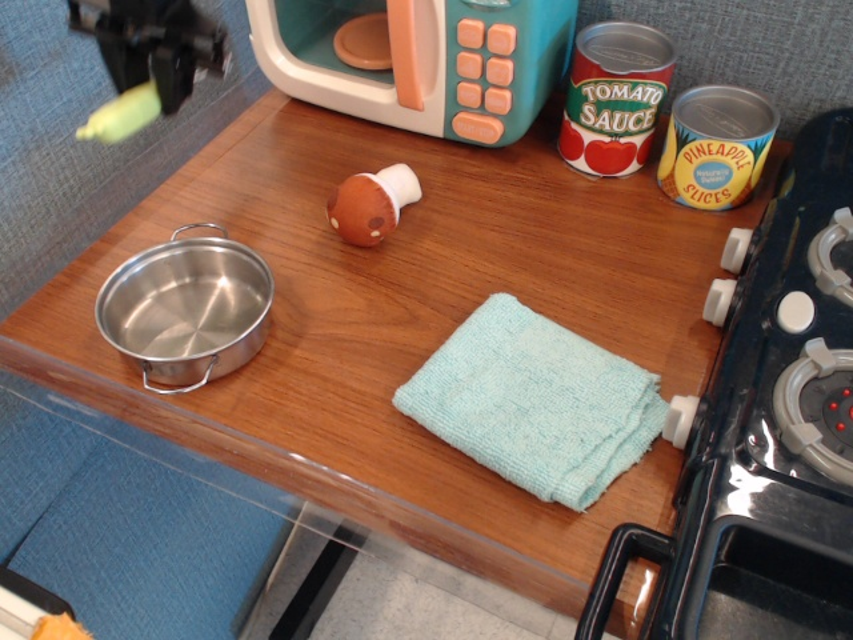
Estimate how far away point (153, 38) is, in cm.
48.4
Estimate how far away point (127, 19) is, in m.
0.463
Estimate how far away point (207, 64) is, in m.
0.481
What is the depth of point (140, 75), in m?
0.516
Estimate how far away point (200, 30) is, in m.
0.465
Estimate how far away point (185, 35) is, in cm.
46.5
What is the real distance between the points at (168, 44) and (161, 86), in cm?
2.7
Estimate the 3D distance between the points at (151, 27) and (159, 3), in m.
0.014
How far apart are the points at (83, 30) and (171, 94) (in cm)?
6.4
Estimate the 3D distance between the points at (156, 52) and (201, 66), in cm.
2.6
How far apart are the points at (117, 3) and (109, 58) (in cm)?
3.9
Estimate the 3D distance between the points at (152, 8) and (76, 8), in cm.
6.1
